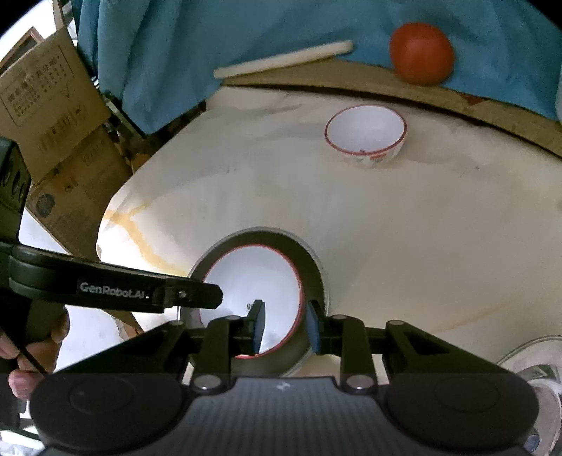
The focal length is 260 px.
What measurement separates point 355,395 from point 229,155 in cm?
32.8

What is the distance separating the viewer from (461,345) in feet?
0.454

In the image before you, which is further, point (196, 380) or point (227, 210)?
point (227, 210)

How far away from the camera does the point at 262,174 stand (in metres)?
0.287

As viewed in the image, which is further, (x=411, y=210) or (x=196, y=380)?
(x=411, y=210)

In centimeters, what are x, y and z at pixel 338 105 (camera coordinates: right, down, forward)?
(7.0, -18.2, 30.2)

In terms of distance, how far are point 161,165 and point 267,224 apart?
25.1cm

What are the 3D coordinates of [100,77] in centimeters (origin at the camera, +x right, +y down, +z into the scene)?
(-25.9, -23.5, 24.0)

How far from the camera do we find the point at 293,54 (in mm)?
286

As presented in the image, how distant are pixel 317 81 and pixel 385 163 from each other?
0.136 m

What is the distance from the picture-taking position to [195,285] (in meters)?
0.135

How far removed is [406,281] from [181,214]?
0.832ft

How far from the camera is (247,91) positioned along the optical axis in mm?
372

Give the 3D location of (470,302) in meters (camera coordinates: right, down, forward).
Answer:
(0.135, 0.042, 0.151)

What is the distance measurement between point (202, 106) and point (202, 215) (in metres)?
0.285

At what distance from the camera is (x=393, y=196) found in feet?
0.718

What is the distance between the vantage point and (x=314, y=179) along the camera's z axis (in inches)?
10.17

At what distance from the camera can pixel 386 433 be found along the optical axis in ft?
0.118

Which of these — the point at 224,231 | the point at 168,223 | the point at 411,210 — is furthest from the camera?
the point at 168,223

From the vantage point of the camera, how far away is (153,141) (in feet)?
1.342

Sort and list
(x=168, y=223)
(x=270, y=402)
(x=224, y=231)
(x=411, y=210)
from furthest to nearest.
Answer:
1. (x=168, y=223)
2. (x=224, y=231)
3. (x=411, y=210)
4. (x=270, y=402)

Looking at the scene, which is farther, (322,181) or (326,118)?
(326,118)

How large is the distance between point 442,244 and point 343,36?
0.946 ft
